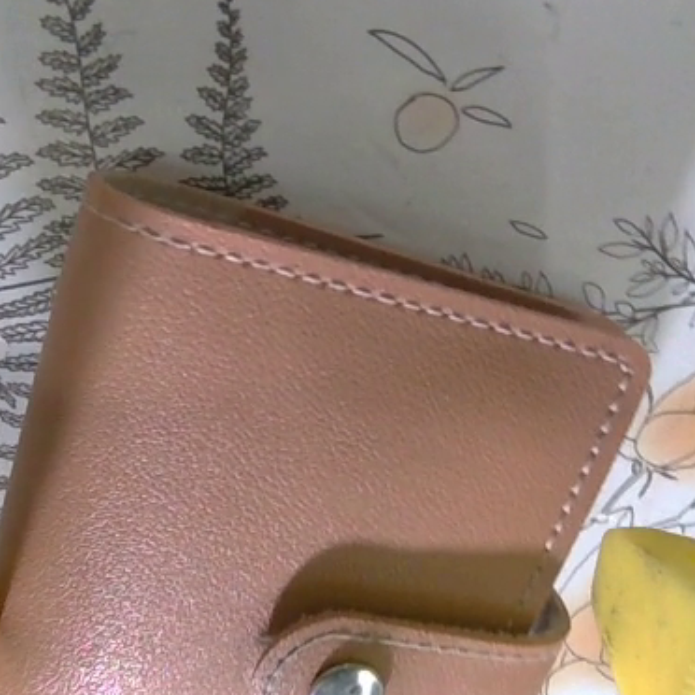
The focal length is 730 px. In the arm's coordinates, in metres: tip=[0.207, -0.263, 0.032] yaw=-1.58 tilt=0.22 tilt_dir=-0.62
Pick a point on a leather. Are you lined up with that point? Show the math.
Leather: pixel (303, 434)
Spot straight below the gripper: (293, 572)
Offset right in the image ~ 0.001 m
Offset up in the image ~ 0.022 m
Image right, in the arm's axes = (cos(yaw), sin(yaw)) = (cos(-1.58), sin(-1.58)) = (-0.009, -1.000)
Image up, in the arm's axes = (-sin(yaw), cos(yaw)) = (1.000, -0.009)
Move = offset right * image right + offset up * image up = 0.001 * (-0.009, -1.000) + 0.022 * (1.000, -0.009) = (0.022, -0.001) m
Goal = tip + move = (0.207, -0.263) + (0.022, -0.001) = (0.229, -0.264) m
Distance to move = sqrt(0.022**2 + (-0.001)**2) = 0.022 m
Lined up (within 0.02 m)? 0.022 >= 0.02, so no
